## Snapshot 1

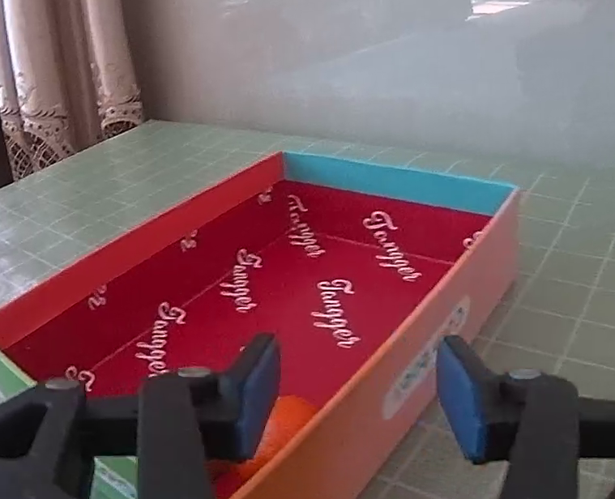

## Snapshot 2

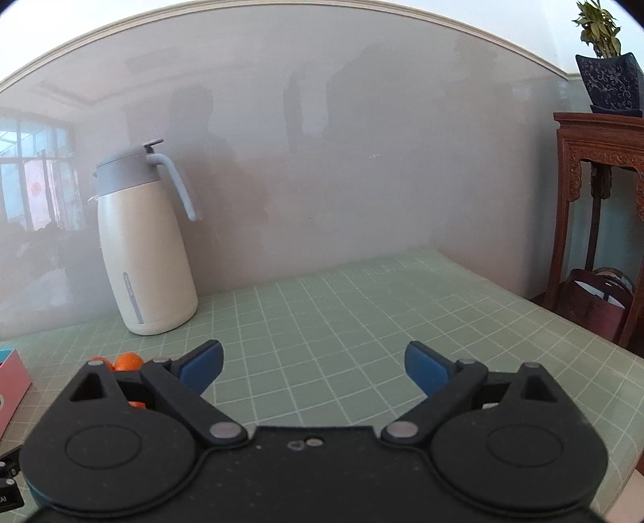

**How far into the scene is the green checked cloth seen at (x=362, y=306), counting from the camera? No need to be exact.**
0.40 metres

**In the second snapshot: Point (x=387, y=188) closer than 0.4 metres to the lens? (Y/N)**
N

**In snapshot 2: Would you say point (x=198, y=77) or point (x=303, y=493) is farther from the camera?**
Point (x=198, y=77)

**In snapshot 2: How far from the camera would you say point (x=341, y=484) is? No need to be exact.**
0.04 metres

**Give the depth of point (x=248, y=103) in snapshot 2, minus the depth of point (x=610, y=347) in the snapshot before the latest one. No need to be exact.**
0.17 metres

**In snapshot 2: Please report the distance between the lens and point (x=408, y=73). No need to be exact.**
0.49 metres

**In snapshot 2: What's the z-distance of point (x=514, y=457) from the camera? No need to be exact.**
0.04 metres

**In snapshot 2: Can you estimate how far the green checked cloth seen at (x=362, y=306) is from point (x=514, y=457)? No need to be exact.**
0.36 metres

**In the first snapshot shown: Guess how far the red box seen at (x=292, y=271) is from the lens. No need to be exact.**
0.37 metres

